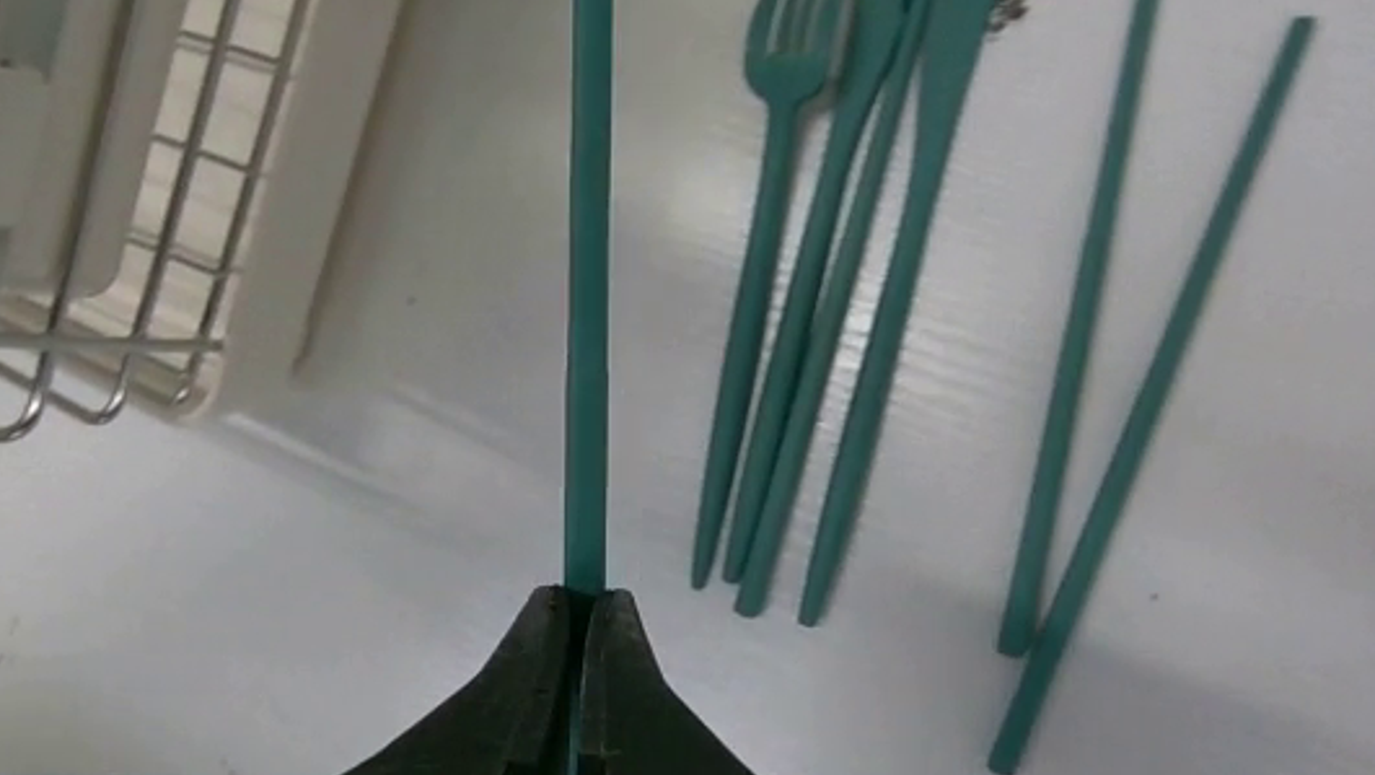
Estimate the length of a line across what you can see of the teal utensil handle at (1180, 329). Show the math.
Physical size ≈ 18.9 cm
Endpoints: (999, 774), (1307, 18)
Size in the image = sqrt((1307 - 999)^2 + (774 - 18)^2) = 816 px
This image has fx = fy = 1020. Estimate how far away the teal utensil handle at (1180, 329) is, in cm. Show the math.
Depth = focal length * physical size / size in the image = 1020 * 18.9 / 816 = 23.6 cm
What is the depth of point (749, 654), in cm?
28.3
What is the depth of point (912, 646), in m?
0.27
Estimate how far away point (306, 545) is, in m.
0.34
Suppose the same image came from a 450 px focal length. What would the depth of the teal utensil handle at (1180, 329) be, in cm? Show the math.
Depth = focal length * physical size / size in the image = 450 * 18.9 / 816 = 10.4 cm
